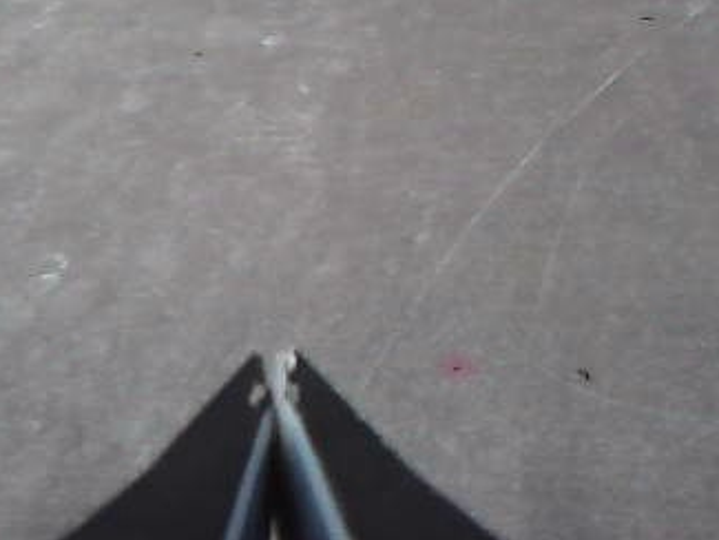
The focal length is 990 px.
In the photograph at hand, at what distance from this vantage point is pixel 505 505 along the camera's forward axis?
10.56 inches

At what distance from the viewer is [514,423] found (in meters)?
0.29

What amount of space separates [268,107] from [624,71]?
159 millimetres

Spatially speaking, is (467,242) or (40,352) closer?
(40,352)

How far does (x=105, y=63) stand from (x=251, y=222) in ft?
0.61

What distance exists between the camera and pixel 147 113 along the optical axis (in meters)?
0.46

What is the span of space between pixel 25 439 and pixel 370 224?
144mm

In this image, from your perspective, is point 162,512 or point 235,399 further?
point 235,399

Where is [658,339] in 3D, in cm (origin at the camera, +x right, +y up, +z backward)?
(8.9, -2.0, -31.1)

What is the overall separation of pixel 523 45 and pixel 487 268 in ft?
0.56

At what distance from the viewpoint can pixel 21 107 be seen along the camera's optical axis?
1.587 feet

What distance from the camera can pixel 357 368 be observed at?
0.31m

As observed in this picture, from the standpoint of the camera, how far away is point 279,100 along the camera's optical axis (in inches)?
18.05

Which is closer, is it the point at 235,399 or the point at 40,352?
the point at 235,399

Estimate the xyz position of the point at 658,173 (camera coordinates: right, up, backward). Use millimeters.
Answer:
(110, 36, -379)

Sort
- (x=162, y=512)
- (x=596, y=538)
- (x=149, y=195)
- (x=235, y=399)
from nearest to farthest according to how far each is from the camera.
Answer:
(x=162, y=512) < (x=235, y=399) < (x=596, y=538) < (x=149, y=195)

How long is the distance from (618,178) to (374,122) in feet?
0.36

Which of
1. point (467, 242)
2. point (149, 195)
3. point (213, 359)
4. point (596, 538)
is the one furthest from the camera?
point (149, 195)

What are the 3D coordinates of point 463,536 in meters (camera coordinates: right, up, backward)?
(0.009, -0.022, -0.088)

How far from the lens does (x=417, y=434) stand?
0.29 meters

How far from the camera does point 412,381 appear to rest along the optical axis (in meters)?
0.31

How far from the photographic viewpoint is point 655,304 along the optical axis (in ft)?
1.06

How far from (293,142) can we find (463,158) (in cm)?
7.5
